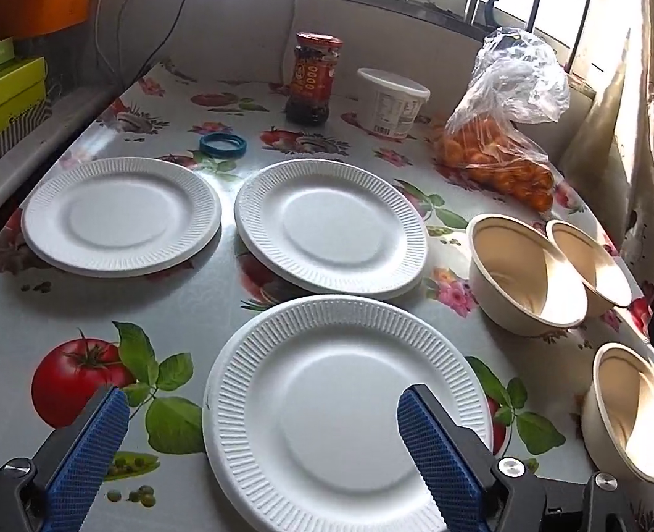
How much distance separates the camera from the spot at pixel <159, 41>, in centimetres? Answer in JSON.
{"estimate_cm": 55.5}
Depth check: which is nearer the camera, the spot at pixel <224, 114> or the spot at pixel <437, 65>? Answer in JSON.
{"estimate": "spot at pixel <224, 114>"}
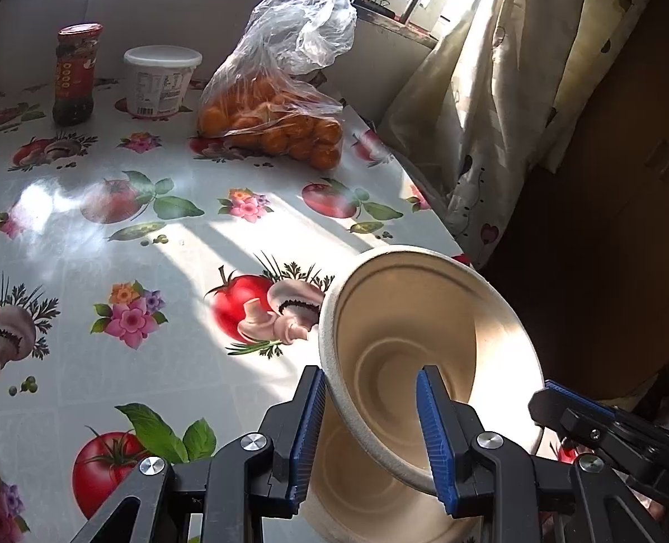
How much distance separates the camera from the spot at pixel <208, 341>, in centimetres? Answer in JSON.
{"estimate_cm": 23.2}
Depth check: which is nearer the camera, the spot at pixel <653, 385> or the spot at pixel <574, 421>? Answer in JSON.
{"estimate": "spot at pixel <574, 421>"}
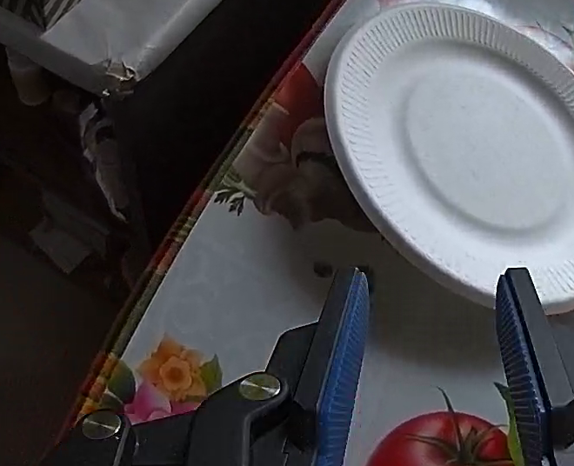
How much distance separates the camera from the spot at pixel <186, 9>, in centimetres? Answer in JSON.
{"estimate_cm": 26.9}
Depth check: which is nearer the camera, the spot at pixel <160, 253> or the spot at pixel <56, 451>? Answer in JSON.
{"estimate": "spot at pixel <56, 451>"}
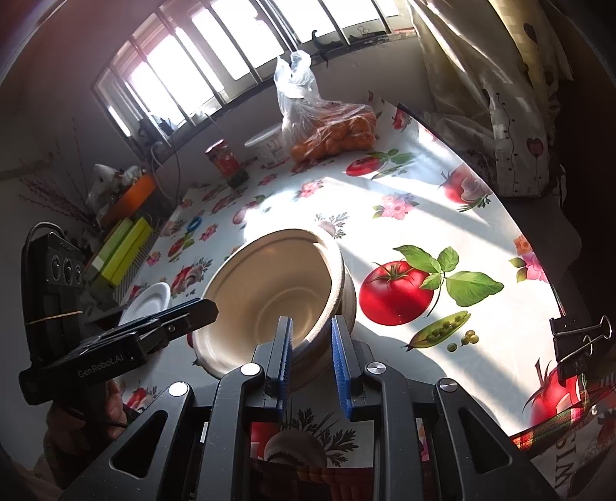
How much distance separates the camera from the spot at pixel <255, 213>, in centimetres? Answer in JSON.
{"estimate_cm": 43.8}
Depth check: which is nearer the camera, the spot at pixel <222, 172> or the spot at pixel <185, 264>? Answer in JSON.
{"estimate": "spot at pixel <185, 264>"}
